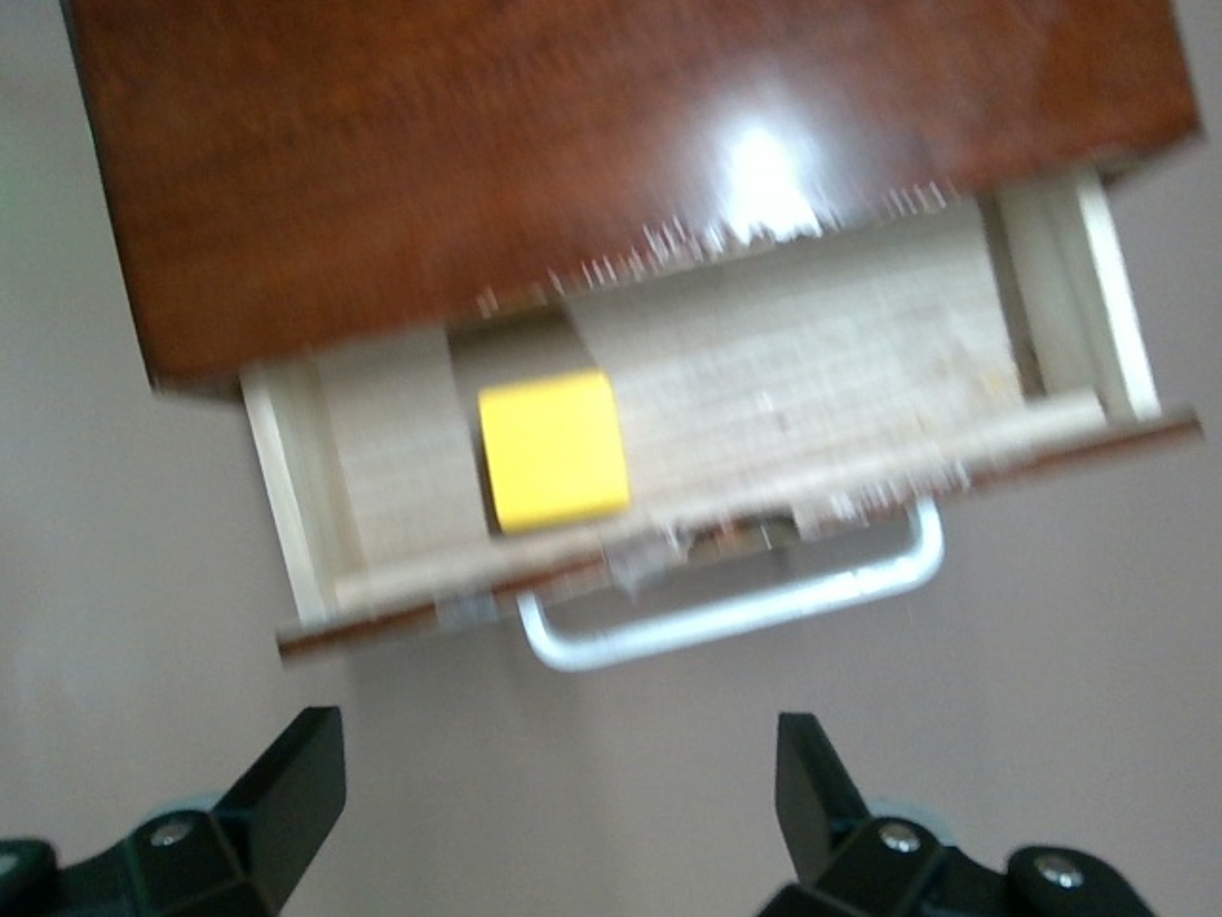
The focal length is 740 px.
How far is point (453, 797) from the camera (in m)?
0.44
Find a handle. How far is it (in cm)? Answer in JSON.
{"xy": [892, 574], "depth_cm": 41.4}
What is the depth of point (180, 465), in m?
0.45
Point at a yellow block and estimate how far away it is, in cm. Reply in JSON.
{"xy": [554, 447], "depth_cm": 33.0}
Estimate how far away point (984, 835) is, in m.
0.44
